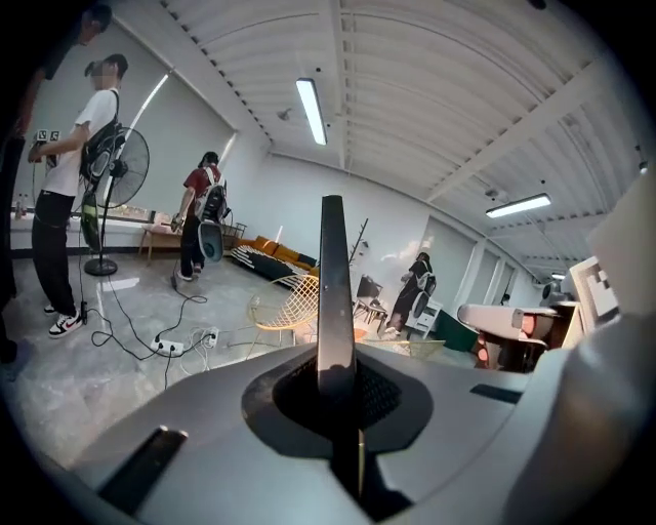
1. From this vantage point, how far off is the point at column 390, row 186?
2.90 m
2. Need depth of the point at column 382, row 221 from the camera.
3.07 m
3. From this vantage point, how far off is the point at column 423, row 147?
1.73 m
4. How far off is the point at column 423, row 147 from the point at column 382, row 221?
1.60 m
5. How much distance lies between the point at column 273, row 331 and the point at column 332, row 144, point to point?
3.25 m
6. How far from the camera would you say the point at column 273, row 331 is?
1.42 m
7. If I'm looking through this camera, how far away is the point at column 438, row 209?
2.93 m
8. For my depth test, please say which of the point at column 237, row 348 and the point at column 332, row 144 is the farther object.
The point at column 332, row 144
